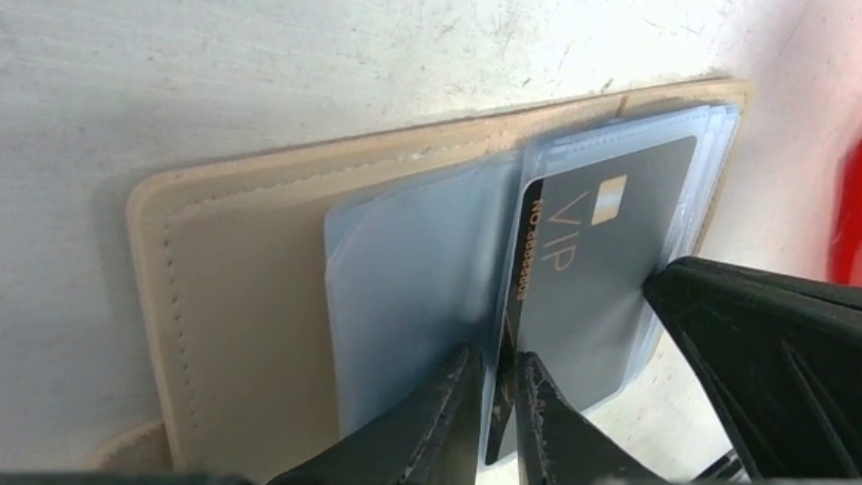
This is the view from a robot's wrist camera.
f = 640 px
If you cut the picture in two and binned the half with the dark grey VIP credit card at (597, 208), which half, right or left, did you bin?
=> right
To reach the dark grey VIP credit card at (597, 208) from the image centre, should the gripper move away from or towards the image's right edge?
=> towards
Which side of centre, right or left, is the only one the part of the small tan-brown folding card holder at (226, 218) is absent from?
=> right
